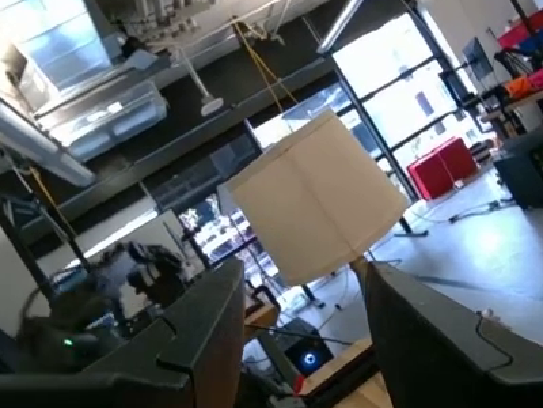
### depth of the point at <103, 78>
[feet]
11.4ft.

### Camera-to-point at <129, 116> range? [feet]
14.2ft.

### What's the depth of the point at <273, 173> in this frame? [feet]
2.2ft.

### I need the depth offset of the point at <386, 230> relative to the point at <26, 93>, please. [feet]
-8.8ft.

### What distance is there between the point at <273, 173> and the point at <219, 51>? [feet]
14.6ft.

